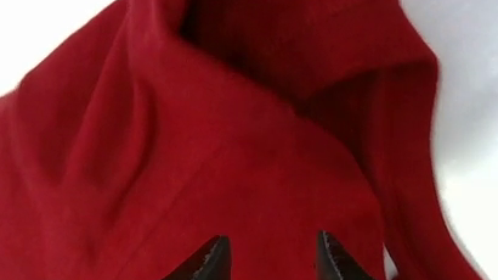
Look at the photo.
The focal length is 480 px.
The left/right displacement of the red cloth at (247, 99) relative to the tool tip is 0.9 cm left.
